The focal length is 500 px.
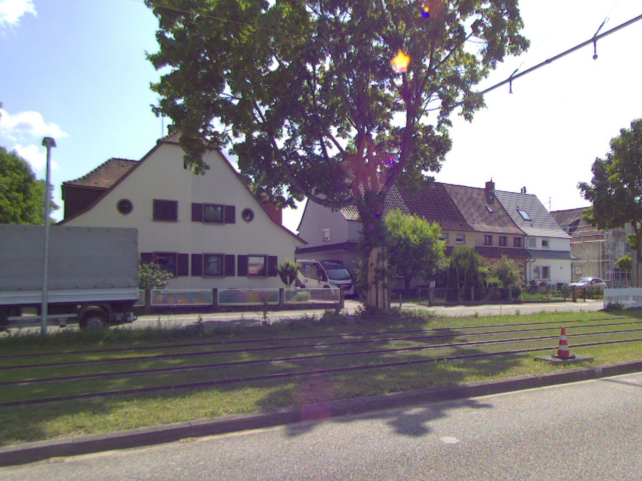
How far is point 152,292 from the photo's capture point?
2349cm

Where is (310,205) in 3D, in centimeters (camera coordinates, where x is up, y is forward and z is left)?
(289, 4346, 85)

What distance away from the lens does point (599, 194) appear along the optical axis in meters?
24.6

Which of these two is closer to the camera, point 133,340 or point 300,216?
point 133,340

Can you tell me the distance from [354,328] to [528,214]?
40.9 meters

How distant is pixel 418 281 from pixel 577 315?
21728mm

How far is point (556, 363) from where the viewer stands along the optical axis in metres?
7.81

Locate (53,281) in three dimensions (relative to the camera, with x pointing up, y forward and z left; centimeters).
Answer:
(-103, 1314, 672)

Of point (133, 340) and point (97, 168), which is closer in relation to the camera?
point (133, 340)

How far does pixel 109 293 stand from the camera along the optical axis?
538 inches

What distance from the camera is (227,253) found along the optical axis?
29329mm

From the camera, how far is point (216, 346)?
10.9m

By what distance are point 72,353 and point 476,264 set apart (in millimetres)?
27277

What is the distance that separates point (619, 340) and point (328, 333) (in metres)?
6.97

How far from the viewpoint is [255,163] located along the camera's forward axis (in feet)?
56.6

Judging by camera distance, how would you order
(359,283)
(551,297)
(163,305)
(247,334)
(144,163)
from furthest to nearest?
(551,297) > (144,163) > (163,305) > (359,283) > (247,334)

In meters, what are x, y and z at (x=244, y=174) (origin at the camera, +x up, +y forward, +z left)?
(2.31, 18.76, 2.79)

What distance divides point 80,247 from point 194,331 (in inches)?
147

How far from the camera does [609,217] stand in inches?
978

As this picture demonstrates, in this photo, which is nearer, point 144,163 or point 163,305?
point 163,305

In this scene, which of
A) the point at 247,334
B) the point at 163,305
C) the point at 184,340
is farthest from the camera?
the point at 163,305

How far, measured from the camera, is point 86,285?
1348cm

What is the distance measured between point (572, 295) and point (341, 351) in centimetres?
2958
